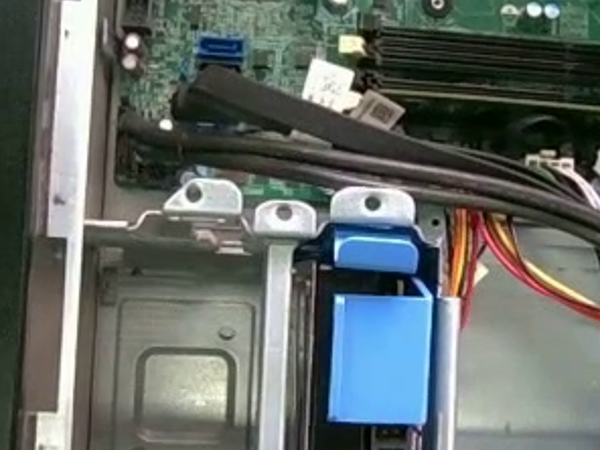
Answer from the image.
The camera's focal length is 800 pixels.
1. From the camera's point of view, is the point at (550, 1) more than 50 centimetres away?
nope
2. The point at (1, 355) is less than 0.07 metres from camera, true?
nope
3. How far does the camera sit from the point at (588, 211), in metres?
0.247 metres
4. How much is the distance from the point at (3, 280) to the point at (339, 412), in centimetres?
6.8 centimetres
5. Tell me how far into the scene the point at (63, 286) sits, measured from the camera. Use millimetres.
150 millimetres
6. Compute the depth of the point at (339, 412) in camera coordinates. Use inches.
6.3 inches
